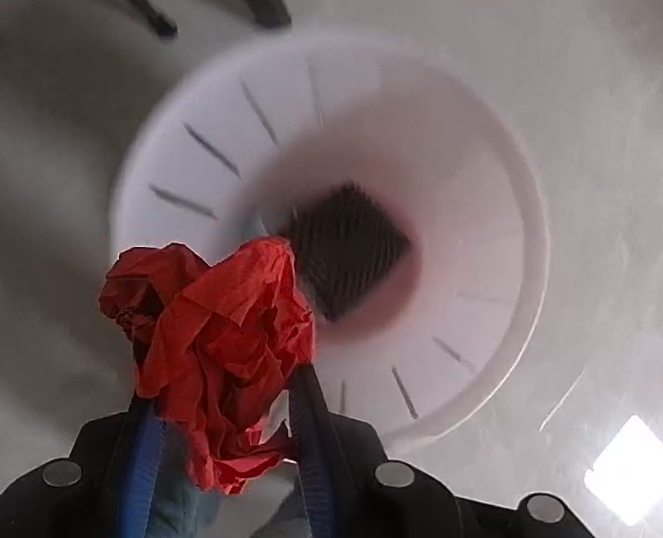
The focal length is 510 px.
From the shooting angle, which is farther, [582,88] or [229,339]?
[582,88]

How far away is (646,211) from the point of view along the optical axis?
30.39 inches

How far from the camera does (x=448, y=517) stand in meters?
0.070

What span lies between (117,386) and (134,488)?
0.819m

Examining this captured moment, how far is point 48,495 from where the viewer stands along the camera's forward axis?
6.5cm

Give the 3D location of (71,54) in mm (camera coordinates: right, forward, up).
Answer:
(-472, 800, 409)

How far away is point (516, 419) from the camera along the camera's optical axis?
786 millimetres

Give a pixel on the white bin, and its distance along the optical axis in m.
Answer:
[490, 141], 0.293 m

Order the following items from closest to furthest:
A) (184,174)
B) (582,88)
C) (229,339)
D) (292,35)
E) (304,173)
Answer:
1. (229,339)
2. (292,35)
3. (184,174)
4. (304,173)
5. (582,88)

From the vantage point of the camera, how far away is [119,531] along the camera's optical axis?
0.066 meters

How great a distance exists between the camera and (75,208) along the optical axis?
2.641 feet

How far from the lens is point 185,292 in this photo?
10.5 cm

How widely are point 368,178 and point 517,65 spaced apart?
49.0 cm

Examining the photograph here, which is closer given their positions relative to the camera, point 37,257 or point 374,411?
point 374,411

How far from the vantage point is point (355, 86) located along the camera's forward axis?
13.13 inches

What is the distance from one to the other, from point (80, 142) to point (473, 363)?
77.8cm

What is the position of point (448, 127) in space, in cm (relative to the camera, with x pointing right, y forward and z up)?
(8.2, 32.9, 9.4)

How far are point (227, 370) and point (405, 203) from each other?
0.386 m
